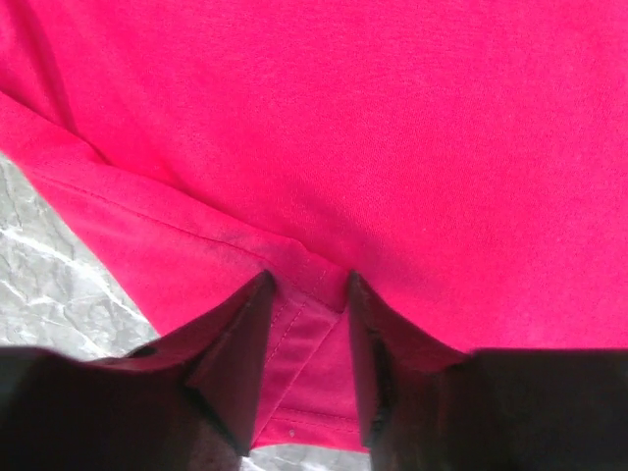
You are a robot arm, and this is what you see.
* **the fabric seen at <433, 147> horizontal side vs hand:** right
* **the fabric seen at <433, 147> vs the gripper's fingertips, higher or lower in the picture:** higher
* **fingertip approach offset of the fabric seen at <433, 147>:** 0.7 in
